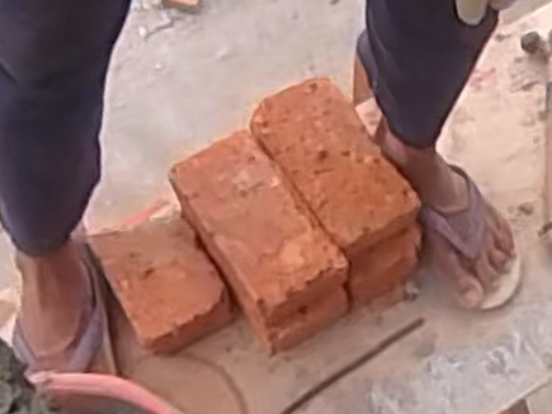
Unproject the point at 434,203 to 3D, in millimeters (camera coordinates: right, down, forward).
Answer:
(171, -3, 1030)

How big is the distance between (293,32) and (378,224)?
6.118 ft

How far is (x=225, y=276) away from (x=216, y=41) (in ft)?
6.050

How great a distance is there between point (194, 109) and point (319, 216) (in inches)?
68.48

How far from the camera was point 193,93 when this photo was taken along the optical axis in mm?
2699

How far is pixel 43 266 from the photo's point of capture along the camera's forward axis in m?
0.956

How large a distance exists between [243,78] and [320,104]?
1.695 metres

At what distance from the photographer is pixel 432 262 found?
1.049m

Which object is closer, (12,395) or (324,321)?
(12,395)

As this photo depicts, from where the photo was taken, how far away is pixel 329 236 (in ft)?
3.212

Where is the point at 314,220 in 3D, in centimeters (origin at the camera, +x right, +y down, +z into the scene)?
(3.9, 1.4, 98.8)

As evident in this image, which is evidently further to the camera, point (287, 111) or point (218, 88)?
point (218, 88)

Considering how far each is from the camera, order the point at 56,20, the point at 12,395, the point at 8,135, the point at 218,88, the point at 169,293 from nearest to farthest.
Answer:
1. the point at 12,395
2. the point at 56,20
3. the point at 8,135
4. the point at 169,293
5. the point at 218,88

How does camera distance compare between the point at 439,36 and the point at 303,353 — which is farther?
the point at 303,353

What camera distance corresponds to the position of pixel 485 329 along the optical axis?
1028 mm

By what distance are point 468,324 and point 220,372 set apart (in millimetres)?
271

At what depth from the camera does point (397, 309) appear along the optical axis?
104.3 cm

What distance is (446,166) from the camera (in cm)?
106.1

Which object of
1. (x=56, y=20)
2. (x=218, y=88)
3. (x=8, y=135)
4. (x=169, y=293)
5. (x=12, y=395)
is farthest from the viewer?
(x=218, y=88)

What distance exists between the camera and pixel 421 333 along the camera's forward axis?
1.030m

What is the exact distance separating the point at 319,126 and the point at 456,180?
166 millimetres

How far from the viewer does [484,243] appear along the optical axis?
41.25 inches

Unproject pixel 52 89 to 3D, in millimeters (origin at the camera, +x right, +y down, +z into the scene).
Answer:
(-153, -81, 676)
